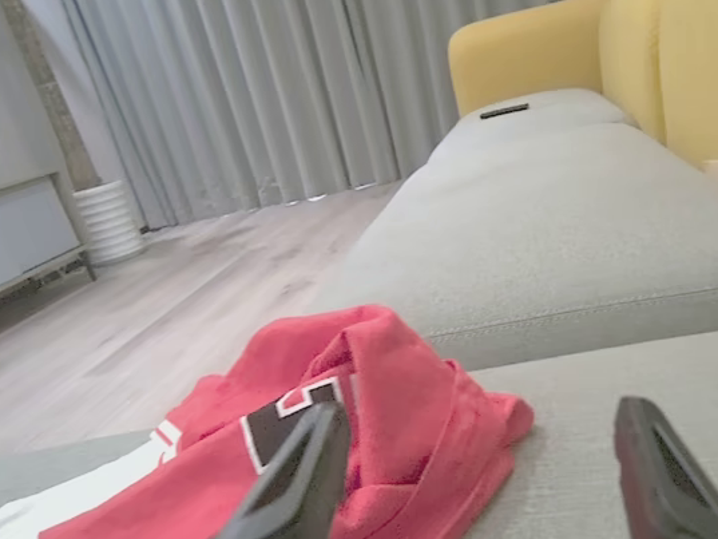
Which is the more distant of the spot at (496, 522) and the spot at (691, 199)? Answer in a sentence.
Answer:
Between the spot at (496, 522) and the spot at (691, 199), the more distant from the lens is the spot at (691, 199).
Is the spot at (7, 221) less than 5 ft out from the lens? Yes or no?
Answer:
no
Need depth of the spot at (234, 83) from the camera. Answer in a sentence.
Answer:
The spot at (234, 83) has a depth from the camera of 12.9 ft.
